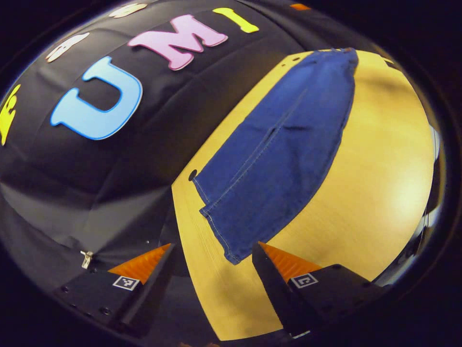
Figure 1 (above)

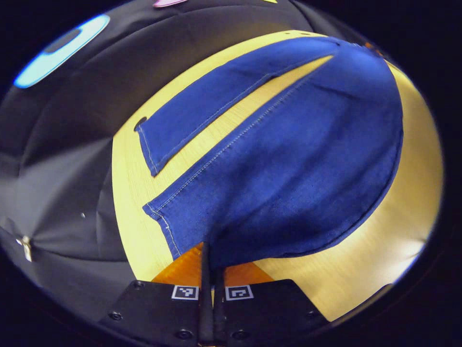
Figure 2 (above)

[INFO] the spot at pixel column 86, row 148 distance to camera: 13.0 inches
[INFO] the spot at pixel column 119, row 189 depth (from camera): 10.2 inches
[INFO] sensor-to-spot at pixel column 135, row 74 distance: 11.0 inches
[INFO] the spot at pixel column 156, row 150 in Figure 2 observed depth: 9.6 inches
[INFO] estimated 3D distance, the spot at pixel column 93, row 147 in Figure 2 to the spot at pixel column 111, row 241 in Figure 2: 14.9 inches
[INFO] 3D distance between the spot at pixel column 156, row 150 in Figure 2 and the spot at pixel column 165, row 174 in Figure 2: 2.4 inches
